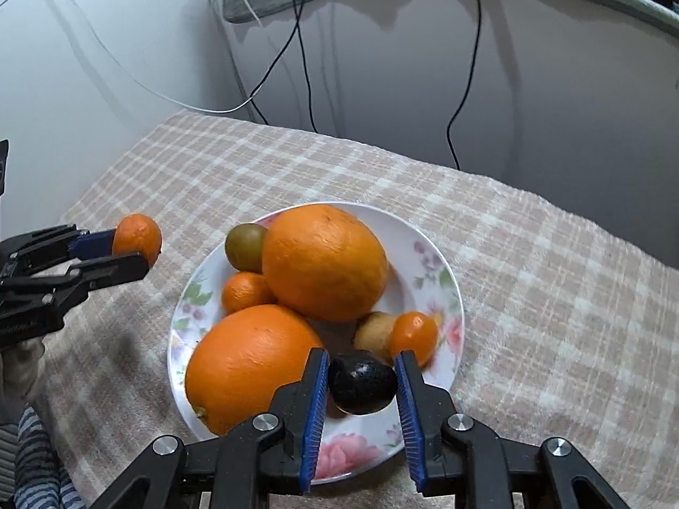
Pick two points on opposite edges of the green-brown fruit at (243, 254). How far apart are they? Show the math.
Physical span ≈ 3.1 cm
Edges: (241, 271), (248, 223)
Apparent span = √((248 - 241)² + (271 - 223)²) = 49 px
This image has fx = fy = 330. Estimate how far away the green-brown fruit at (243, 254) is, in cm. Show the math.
Depth = focal length · physical span / apparent span = 330 · 3.1 / 49 = 20.9 cm
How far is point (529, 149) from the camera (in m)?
0.357
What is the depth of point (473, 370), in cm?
18.1
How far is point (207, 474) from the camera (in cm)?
6.2
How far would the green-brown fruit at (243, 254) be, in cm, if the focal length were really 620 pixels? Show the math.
Depth = focal length · physical span / apparent span = 620 · 3.1 / 49 = 39.2 cm
